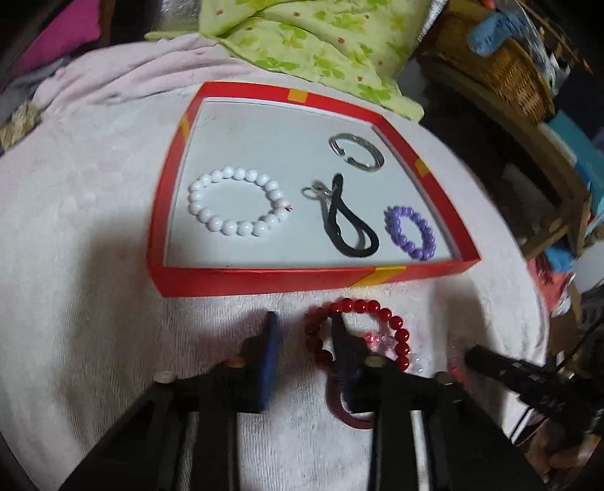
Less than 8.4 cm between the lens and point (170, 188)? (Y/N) N
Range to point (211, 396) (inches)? Approximately 2.4 in
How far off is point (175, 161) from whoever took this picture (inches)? Approximately 5.4 in
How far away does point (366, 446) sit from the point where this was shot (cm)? Approximately 9.8 cm
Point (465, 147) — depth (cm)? Approximately 72.6 cm
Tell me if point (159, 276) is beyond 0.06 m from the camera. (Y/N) Y
